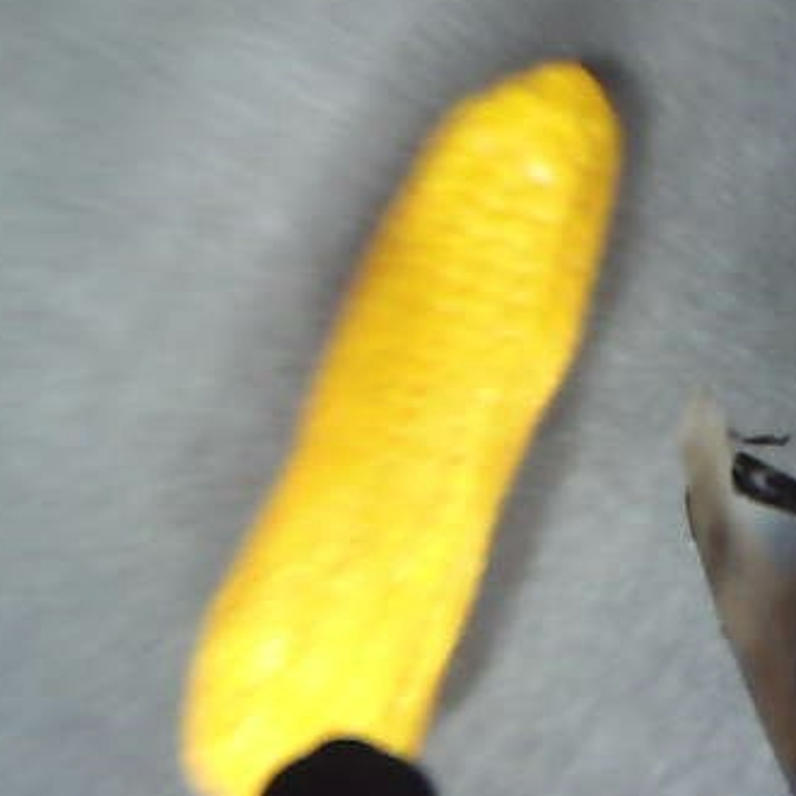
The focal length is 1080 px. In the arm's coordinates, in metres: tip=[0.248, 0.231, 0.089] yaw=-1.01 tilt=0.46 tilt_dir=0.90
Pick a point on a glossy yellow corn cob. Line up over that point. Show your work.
Glossy yellow corn cob: at (341, 609)
Going straight down, the gripper lands at: (374, 423)
Error right in the picture: about -0.004 m
Error up in the picture: about -0.029 m
Picture right, in the arm's axes = (cos(yaw), sin(yaw)) = (cos(-1.01), sin(-1.01)) = (0.532, -0.847)
Picture up, in the arm's axes = (-sin(yaw), cos(yaw)) = (0.847, 0.532)
Move = error right * picture right + error up * picture up = -0.004 * (0.532, -0.847) + (-0.029) * (0.847, 0.532) = (-0.027, -0.012) m
Goal = tip + move = (0.248, 0.231) + (-0.027, -0.012) = (0.221, 0.219) m
Distance to move = sqrt((-0.027)^2 + (-0.012)^2) = 0.030 m
Already lined up (within 0.02 m)? 0.030 >= 0.02, so no
